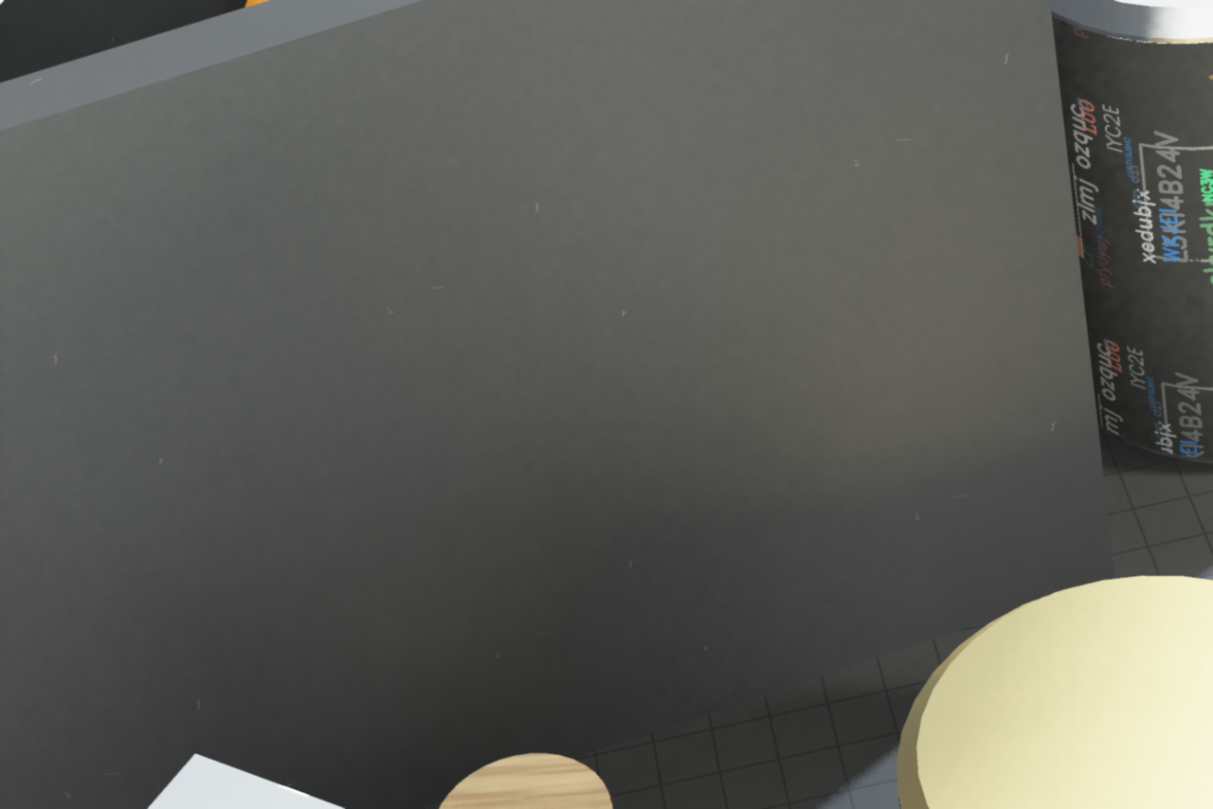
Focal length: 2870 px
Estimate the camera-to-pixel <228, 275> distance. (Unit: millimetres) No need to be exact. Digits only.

467

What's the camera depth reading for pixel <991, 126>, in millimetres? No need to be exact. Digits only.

488

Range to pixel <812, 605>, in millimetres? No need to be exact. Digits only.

544

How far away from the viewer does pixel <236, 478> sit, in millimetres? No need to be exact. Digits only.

492

